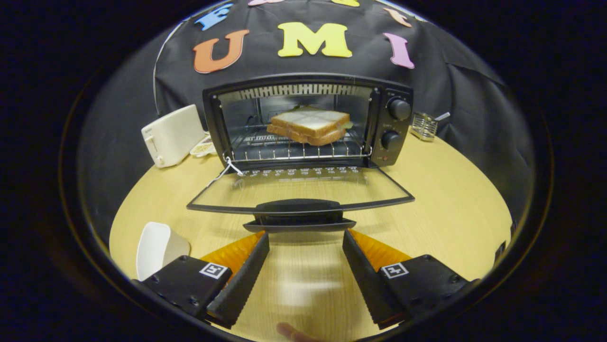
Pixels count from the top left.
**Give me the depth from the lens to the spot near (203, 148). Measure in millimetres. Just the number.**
351

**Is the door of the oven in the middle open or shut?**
Open, folded down

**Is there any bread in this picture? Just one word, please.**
Yes

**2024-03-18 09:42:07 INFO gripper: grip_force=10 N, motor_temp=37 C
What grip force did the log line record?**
The log line recorded a grip force of 10 N.

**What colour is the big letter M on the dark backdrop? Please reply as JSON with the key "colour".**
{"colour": "yellow"}

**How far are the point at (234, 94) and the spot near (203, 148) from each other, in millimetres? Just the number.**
226

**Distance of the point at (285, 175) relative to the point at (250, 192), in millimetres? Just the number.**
75

